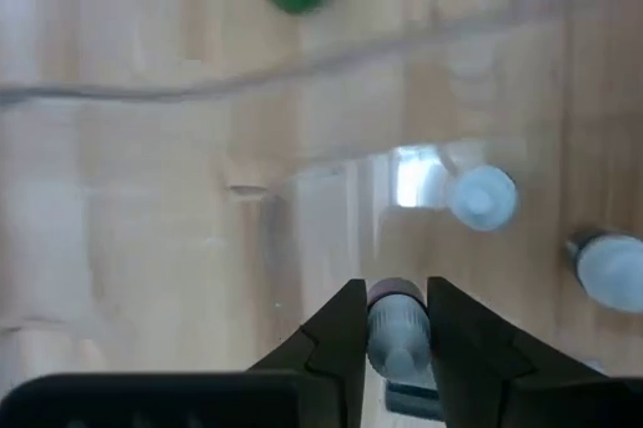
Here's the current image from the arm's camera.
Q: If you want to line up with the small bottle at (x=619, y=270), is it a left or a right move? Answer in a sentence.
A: Horizontally, the small bottle at (x=619, y=270) is offset from the gripper to the right.
